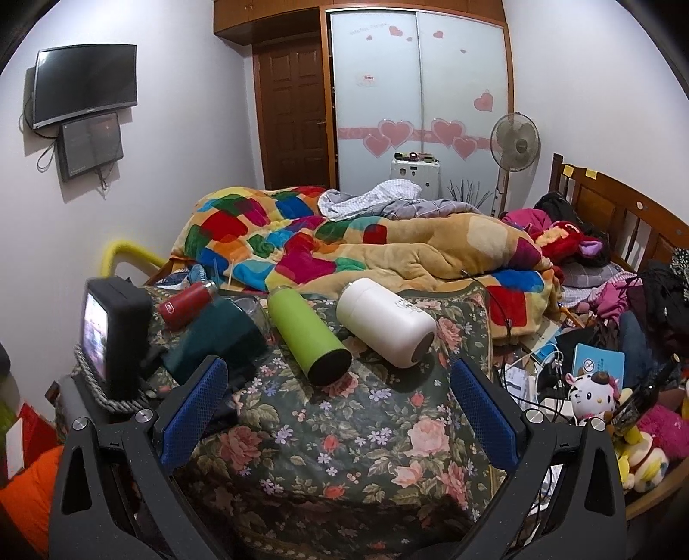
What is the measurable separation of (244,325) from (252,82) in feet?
10.380

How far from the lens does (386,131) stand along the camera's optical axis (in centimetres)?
189.1

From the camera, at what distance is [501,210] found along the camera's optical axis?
1.896 m

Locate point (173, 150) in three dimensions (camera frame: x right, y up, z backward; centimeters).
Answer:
(-117.7, 97.6, -148.9)

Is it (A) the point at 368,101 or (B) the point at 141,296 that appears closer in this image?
(B) the point at 141,296

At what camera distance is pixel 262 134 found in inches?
100.99

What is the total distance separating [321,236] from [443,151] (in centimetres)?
162.4

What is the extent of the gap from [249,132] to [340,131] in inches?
49.38

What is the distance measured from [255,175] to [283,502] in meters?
3.181

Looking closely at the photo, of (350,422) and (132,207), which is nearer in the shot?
(350,422)

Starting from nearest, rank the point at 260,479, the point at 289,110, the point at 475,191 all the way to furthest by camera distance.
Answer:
1. the point at 260,479
2. the point at 475,191
3. the point at 289,110

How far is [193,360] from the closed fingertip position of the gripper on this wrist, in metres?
0.137

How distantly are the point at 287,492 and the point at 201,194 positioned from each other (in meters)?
2.229

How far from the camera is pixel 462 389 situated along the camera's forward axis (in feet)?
0.338

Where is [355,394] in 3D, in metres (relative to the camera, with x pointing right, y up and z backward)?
(0.026, -0.147, -0.335)

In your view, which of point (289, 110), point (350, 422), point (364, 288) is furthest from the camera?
point (289, 110)

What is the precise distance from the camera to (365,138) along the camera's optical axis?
6.430 feet

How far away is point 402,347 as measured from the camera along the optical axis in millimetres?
320

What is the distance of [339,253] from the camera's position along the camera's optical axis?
0.822m

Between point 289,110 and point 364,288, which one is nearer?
point 364,288

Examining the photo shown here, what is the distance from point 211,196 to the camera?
1.075m

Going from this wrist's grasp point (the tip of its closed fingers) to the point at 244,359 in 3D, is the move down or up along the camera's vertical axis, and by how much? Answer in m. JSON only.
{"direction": "down", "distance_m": 0.030}

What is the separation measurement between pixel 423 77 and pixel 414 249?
1824 millimetres

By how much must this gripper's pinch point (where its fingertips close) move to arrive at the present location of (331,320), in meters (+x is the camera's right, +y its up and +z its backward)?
(-0.009, -0.024, -0.327)

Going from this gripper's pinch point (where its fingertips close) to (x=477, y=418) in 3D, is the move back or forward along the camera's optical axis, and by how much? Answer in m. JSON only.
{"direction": "back", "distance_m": 0.043}

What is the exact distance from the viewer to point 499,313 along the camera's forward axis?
0.556 m

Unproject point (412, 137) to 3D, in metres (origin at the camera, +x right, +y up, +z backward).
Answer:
(0.627, 1.203, -1.874)
